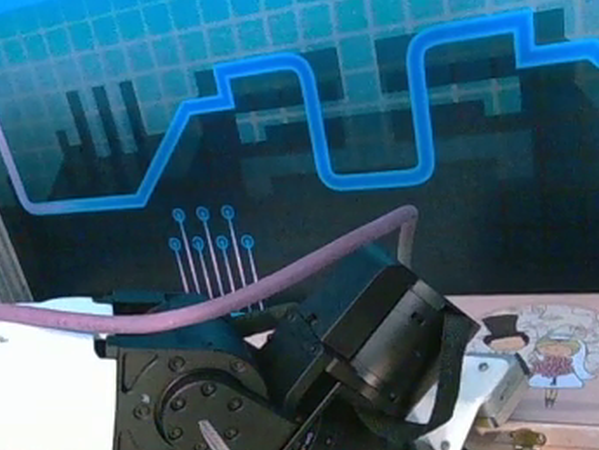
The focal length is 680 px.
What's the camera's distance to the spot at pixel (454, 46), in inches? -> Approximately 26.2 in.
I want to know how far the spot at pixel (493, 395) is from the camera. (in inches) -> Looks like 15.0 in.
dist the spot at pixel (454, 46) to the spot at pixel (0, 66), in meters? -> It's about 0.586 m.
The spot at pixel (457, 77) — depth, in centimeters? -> Depth: 67.3 cm.
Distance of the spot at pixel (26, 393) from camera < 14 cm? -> No
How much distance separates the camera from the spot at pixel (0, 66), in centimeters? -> The depth is 90.3 cm.
